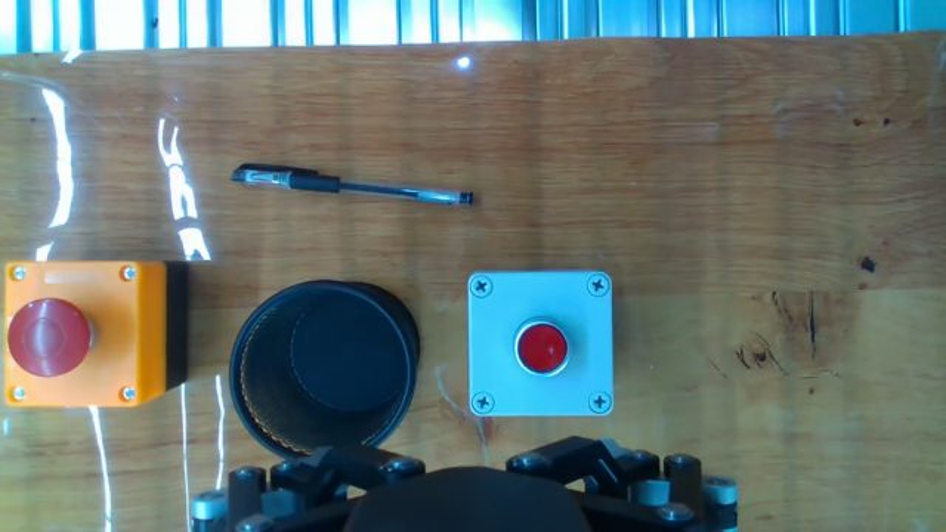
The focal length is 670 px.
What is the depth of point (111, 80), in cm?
41.8
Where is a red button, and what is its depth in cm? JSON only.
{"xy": [50, 331], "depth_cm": 33.1}
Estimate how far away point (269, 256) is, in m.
0.420
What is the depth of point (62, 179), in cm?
41.8
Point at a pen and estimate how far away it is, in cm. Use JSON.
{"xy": [254, 175], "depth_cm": 41.2}
